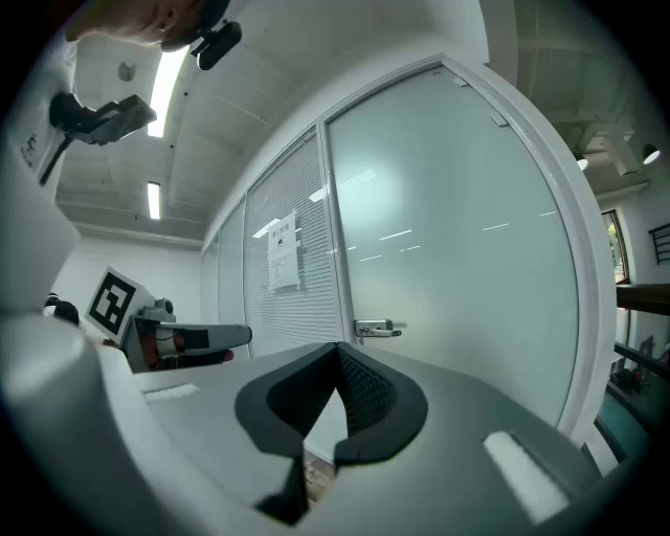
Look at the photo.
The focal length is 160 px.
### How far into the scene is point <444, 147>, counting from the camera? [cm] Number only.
45.5

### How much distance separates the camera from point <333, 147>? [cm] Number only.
80.3

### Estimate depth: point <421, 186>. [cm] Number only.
52.0

